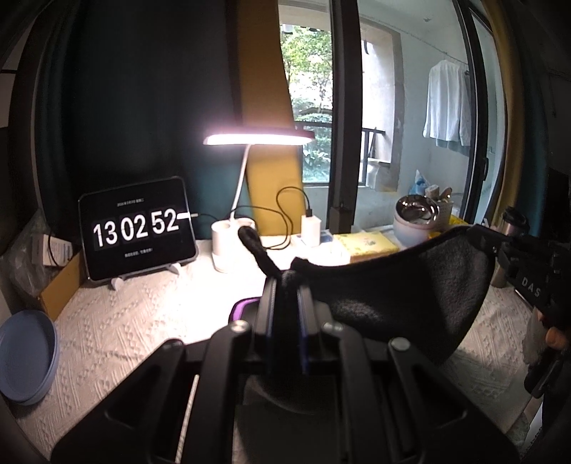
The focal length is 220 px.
Prompt: what is distance of the surface at (166, 116) to the camera
(1) 1.131 meters
(2) 0.204 meters
(3) 0.639 meters
(4) 0.361 meters
Response: (4) 0.361 meters

Prompt: what is distance of the counter at pixel (117, 321) to the camera
(1) 0.125 meters
(2) 0.088 meters
(3) 0.178 meters
(4) 0.252 meters
Response: (4) 0.252 meters

Prompt: what is distance of the surface at (138, 120) to the camera
(1) 0.680 meters
(2) 0.341 meters
Response: (2) 0.341 meters

Prompt: what is distance of the surface at (468, 248) to the camera
(1) 0.232 meters
(2) 0.149 meters
Response: (2) 0.149 meters

Prompt: what is distance of the surface at (184, 319) to the camera
(1) 0.287 meters
(2) 0.596 meters
(3) 1.237 meters
Response: (1) 0.287 meters

Prompt: what is distance of the surface at (276, 199) to the camera
(1) 0.777 meters
(2) 0.483 meters
Response: (2) 0.483 meters

